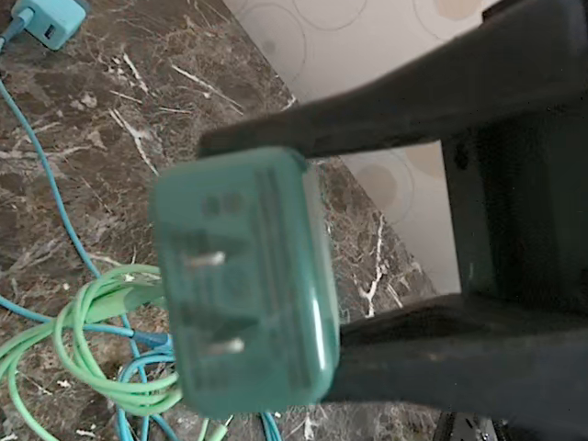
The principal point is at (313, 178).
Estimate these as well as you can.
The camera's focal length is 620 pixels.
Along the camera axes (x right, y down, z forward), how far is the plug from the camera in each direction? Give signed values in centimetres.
[-1.0, 1.5, 10.0]

